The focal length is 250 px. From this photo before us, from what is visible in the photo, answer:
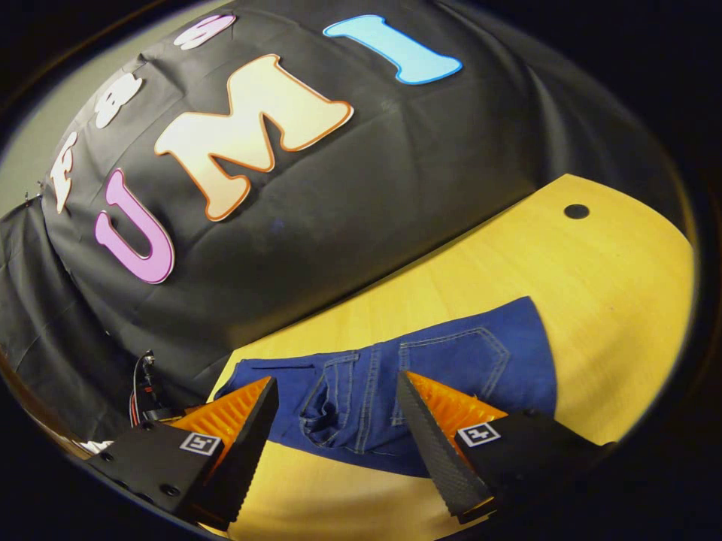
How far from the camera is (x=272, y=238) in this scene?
464 mm

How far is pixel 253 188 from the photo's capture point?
406 mm

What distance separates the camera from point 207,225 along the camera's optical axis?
0.429m

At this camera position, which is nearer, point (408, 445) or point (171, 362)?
point (408, 445)

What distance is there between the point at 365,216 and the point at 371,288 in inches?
7.23

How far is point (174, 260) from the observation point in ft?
1.499

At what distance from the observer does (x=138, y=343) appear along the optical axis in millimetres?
536

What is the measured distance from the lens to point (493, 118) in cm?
35.6

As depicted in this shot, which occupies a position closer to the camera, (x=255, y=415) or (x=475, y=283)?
(x=255, y=415)

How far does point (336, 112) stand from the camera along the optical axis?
348mm

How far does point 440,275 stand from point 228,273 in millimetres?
453

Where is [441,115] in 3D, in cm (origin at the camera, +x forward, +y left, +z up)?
(35.1, -16.0, 32.9)

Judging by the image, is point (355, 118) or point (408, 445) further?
point (355, 118)

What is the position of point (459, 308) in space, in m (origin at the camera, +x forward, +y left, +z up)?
(0.349, -0.153, -0.065)

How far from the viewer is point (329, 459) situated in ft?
0.679

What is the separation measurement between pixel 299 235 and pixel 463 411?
0.442 m

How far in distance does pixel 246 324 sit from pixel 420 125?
0.665 meters
